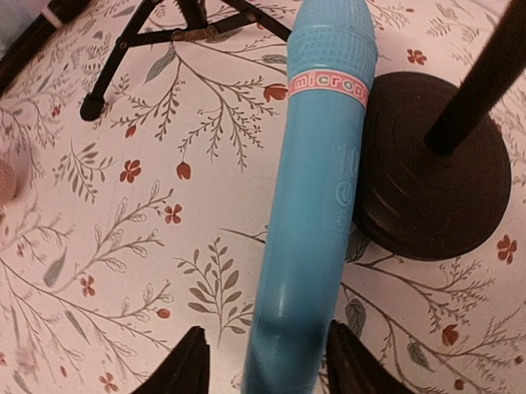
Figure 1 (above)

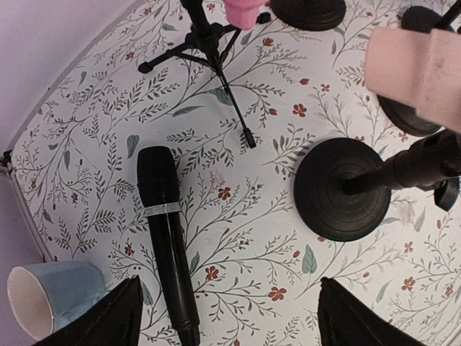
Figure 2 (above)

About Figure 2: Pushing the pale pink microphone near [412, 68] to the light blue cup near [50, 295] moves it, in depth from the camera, farther
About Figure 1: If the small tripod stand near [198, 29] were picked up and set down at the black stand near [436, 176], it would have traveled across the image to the right.
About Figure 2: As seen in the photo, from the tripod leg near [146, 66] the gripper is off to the right.
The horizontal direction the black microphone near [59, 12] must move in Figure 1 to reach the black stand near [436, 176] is right.
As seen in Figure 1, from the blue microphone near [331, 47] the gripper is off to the left.
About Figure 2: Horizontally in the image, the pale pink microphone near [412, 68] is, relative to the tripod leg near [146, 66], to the right.
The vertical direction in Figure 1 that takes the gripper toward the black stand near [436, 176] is up.
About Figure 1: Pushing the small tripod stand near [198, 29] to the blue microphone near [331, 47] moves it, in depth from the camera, closer
